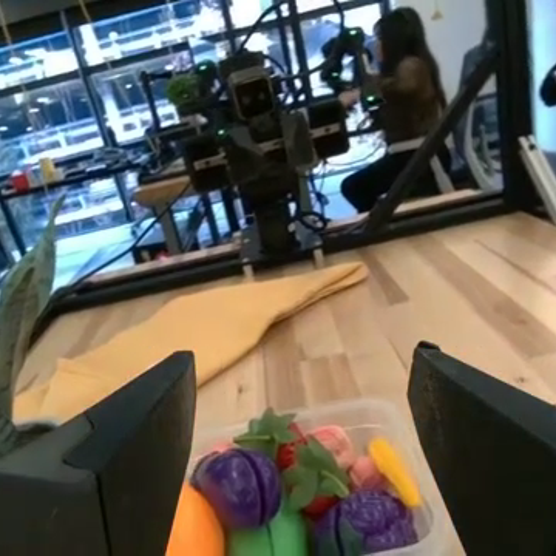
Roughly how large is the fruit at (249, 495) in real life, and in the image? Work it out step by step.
Physical size ≈ 4.0 cm
Endpoints: (217, 453), (268, 519)
Size in pixels = sqrt((268 - 217)^2 + (519 - 453)^2) = 83 px
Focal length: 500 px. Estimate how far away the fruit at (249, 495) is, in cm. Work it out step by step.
Depth = focal length * physical size / size in pixels = 500 * 4.0 / 83 = 24.1 cm
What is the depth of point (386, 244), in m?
0.736
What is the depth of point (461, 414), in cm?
8.3
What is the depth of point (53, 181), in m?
4.067
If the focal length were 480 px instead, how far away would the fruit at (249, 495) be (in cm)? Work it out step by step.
Depth = focal length * physical size / size in pixels = 480 * 4.0 / 83 = 23.1 cm
